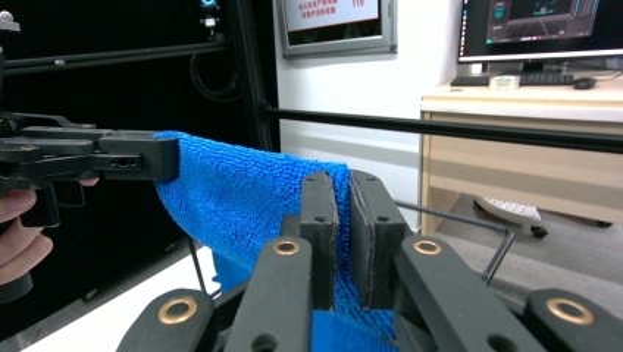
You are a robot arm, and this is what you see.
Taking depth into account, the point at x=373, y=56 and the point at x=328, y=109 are 36 centimetres apart.
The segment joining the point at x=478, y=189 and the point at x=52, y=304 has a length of 181 centimetres.
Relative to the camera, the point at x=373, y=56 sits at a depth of 137 centimetres.
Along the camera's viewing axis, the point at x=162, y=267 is 159 centimetres out.
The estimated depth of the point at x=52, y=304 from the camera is 128 centimetres.
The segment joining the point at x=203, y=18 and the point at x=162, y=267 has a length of 120 centimetres.
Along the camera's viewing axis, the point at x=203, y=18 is 137 centimetres out.
